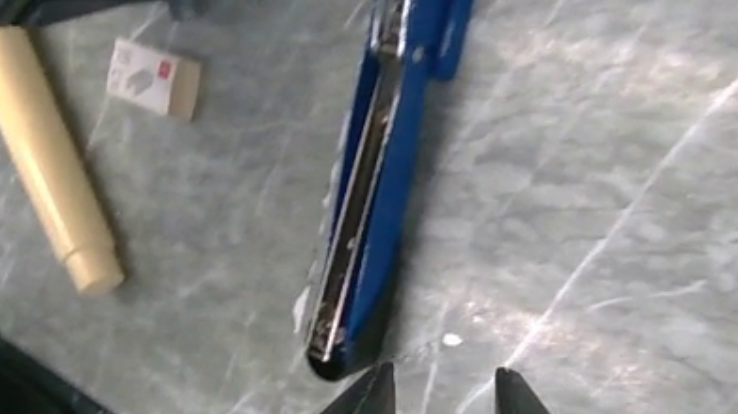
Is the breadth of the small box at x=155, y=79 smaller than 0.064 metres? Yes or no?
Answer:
yes
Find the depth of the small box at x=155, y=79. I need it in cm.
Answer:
about 38.1 centimetres
